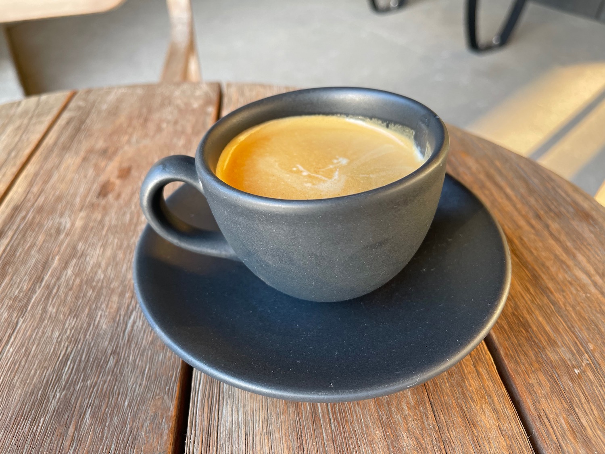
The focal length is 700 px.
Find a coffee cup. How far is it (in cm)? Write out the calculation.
Location: (311, 225)
Opposite edges: (147, 215), (440, 191)
Apparent span = √((440 - 147)² + (215 - 191)²) = 294 px
Real span ≈ 10.2 cm
Distance = focal length · real span / apparent span = 700 · 10.2 / 294 = 24.3 cm
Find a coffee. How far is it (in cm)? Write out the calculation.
Location: (318, 157)
Opposite edges: (218, 162), (417, 151)
Apparent span = √((417 - 218)² + (162 - 151)²) = 199 px
Real span ≈ 8.0 cm
Distance = focal length · real span / apparent span = 700 · 8.0 / 199 = 28.1 cm
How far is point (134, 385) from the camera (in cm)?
25.0
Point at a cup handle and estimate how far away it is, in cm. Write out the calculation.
Location: (170, 220)
Opposite edges: (153, 164), (205, 254)
Apparent span = √((205 - 153)² + (254 - 164)²) = 104 px
Real span ≈ 4.0 cm
Distance = focal length · real span / apparent span = 700 · 4.0 / 104 = 26.9 cm
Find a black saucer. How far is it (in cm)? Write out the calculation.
Location: (327, 330)
Opposite edges: (149, 321), (503, 300)
Apparent span = √((503 - 149)² + (321 - 300)²) = 355 px
Real span ≈ 12.6 cm
Distance = focal length · real span / apparent span = 700 · 12.6 / 355 = 24.8 cm
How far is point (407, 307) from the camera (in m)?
0.252
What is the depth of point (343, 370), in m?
0.227
